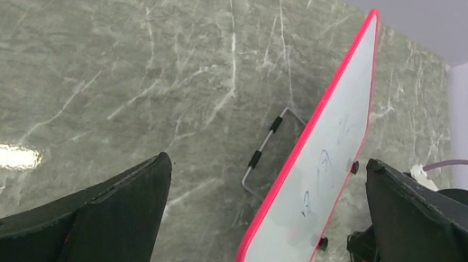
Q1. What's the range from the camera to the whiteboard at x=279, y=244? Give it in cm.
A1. 35.8 cm

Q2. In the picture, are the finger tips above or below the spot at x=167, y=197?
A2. above

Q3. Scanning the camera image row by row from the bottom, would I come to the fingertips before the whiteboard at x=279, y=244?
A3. no

